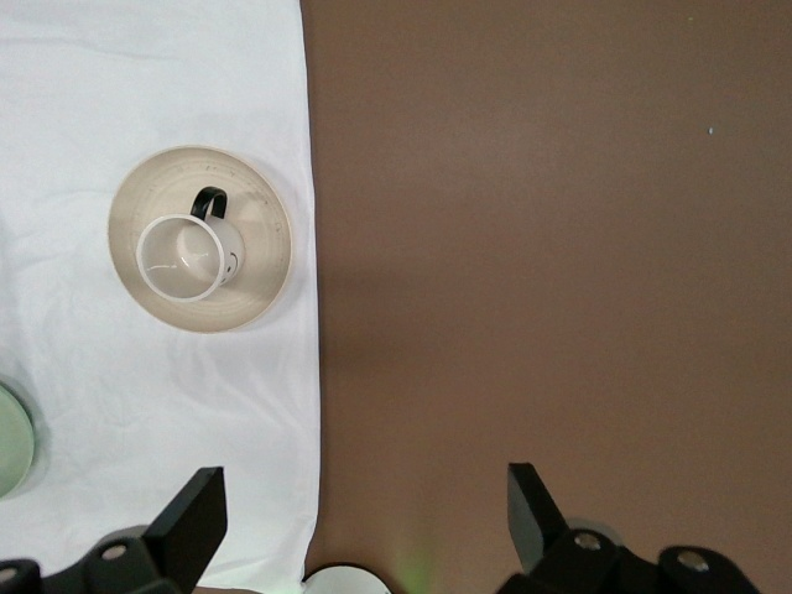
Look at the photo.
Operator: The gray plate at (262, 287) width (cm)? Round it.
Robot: 22 cm
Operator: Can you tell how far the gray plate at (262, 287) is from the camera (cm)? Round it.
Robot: 60 cm
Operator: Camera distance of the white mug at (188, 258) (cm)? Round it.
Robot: 60 cm
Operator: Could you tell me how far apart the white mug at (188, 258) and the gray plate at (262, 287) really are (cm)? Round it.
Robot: 10 cm
